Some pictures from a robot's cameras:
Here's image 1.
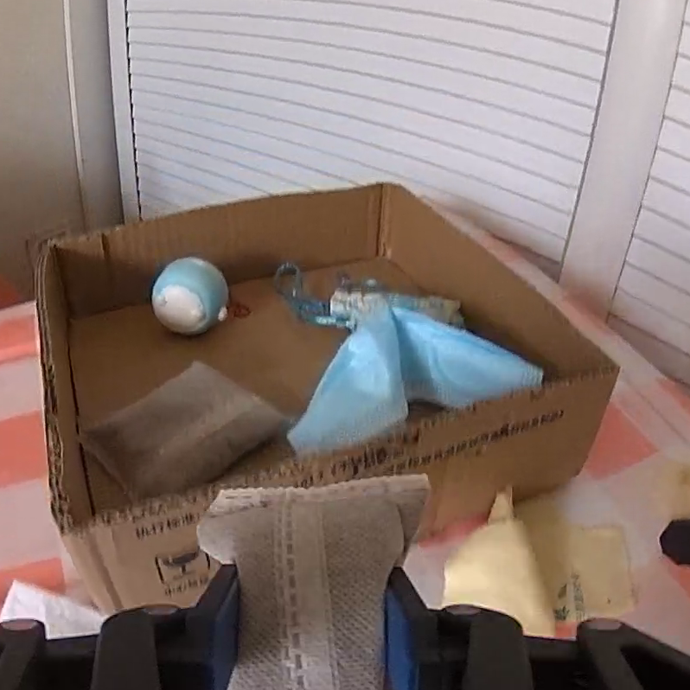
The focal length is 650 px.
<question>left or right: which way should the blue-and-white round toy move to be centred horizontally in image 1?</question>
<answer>Right.</answer>
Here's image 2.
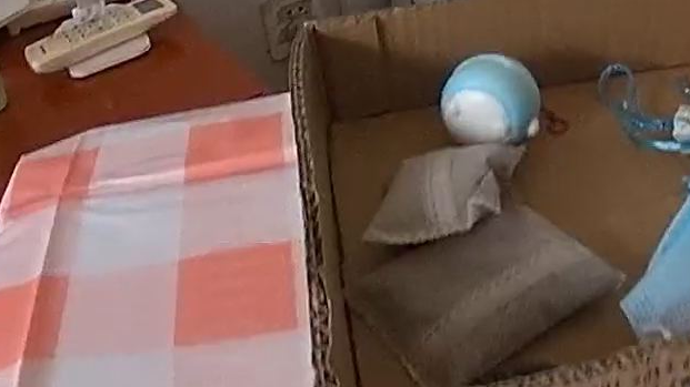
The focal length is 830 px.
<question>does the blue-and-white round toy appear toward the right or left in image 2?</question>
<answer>Right.</answer>
